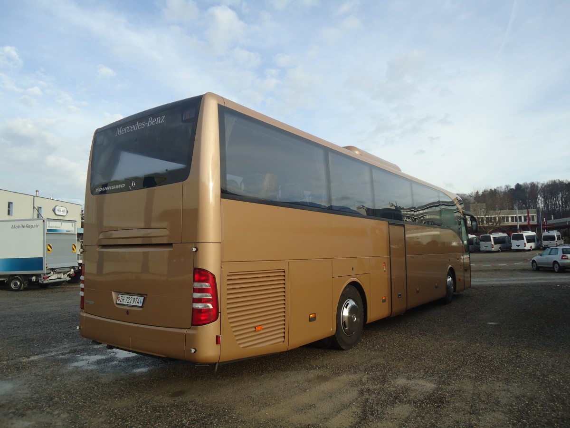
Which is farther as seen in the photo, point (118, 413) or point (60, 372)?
point (60, 372)

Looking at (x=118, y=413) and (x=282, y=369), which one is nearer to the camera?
(x=118, y=413)

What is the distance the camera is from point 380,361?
6.00 metres

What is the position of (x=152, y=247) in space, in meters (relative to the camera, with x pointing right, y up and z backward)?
(-1.58, -0.40, -4.84)

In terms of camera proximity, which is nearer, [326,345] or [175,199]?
[175,199]

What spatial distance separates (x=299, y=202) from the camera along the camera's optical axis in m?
5.84

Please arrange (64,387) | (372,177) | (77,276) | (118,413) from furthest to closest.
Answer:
(77,276) > (372,177) > (64,387) > (118,413)

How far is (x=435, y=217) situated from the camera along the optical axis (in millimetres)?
11297

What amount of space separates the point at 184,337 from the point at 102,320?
5.07 ft

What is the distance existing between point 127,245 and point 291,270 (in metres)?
2.16

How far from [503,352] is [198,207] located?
5.21 metres

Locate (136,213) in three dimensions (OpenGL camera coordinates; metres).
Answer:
(-1.85, 0.01, -5.05)

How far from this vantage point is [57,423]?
157 inches

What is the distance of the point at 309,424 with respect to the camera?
388 centimetres

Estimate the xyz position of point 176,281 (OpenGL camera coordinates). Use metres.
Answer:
(-1.21, -0.75, -4.56)

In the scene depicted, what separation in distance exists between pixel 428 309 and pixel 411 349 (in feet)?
16.4

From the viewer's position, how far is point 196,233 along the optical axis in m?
4.44

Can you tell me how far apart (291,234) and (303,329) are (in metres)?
1.31

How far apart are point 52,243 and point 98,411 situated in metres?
17.5

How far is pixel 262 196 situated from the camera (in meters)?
5.19

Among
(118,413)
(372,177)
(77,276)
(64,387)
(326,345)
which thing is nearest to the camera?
(118,413)

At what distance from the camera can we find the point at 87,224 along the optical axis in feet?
18.8

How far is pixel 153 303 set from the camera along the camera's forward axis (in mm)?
4727
